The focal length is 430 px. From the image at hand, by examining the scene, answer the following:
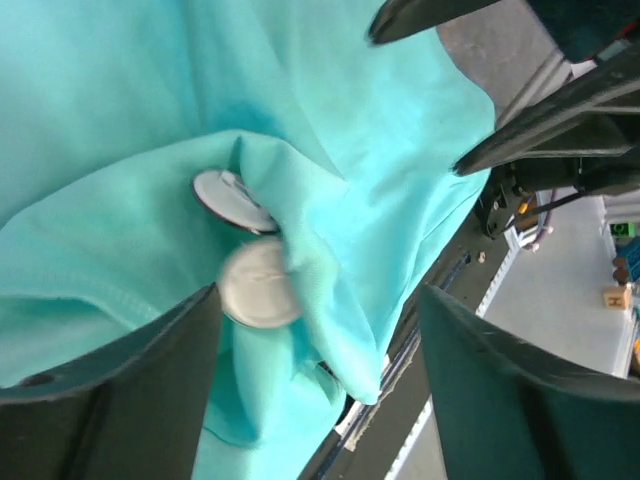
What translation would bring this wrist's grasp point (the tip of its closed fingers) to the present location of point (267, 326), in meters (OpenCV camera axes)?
(-0.021, 0.015, 0.020)

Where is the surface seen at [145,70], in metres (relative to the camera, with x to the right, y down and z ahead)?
(-0.083, -0.081, 0.207)

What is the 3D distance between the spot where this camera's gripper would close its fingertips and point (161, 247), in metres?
0.082

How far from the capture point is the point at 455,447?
0.104m

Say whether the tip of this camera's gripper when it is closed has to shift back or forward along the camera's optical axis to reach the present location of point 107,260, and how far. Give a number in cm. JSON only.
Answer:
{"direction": "forward", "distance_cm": 2.6}

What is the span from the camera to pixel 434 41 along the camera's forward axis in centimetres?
38.6

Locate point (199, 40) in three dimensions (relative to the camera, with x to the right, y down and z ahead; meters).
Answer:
(-0.063, -0.105, 0.227)

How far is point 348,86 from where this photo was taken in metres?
0.304

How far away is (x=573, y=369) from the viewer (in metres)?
0.078

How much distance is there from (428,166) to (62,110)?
259 millimetres

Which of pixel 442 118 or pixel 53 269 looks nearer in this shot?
pixel 53 269

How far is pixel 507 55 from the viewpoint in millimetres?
497

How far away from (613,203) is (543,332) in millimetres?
361

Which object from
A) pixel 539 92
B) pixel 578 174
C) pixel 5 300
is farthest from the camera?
pixel 539 92

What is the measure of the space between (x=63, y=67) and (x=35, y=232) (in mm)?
72

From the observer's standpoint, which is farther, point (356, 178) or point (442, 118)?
point (442, 118)

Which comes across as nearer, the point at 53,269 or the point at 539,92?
the point at 53,269

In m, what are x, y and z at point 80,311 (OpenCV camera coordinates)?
(-0.097, 0.029, 0.175)

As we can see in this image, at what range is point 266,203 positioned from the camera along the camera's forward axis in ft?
0.570

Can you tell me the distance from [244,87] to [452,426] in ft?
0.623

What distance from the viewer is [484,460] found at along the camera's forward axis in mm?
85

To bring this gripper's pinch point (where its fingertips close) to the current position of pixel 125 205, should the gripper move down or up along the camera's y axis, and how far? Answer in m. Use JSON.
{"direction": "up", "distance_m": 0.033}

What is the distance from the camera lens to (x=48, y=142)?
177 mm

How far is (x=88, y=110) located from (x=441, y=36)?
0.327m

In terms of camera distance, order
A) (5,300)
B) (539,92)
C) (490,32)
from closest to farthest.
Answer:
(5,300)
(490,32)
(539,92)

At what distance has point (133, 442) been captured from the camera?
0.077 m

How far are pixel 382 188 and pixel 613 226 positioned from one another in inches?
25.92
